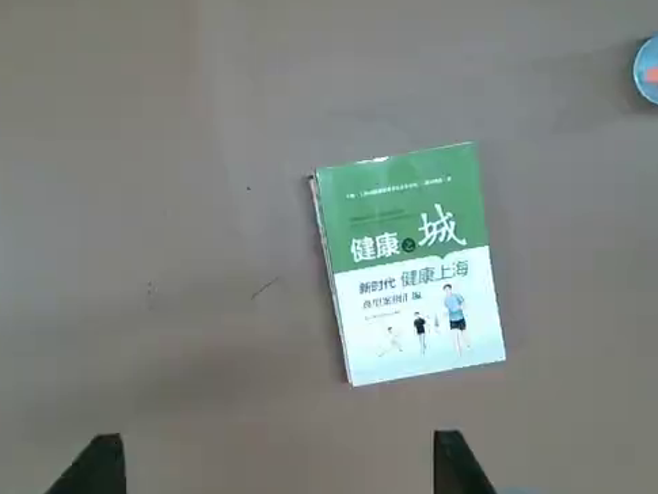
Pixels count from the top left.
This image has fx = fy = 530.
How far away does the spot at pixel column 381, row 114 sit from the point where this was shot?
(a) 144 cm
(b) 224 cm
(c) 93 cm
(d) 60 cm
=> (d)
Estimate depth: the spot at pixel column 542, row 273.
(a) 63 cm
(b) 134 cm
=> (a)
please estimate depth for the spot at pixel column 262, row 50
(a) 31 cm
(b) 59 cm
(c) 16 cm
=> (b)
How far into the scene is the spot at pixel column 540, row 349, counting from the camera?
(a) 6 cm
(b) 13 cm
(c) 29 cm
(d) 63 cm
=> (d)
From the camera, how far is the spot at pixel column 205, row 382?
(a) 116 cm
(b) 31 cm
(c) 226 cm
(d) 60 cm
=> (d)
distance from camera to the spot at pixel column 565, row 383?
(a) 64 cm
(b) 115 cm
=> (a)
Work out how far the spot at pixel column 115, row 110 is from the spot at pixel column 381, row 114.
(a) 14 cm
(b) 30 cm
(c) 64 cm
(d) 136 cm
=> (b)
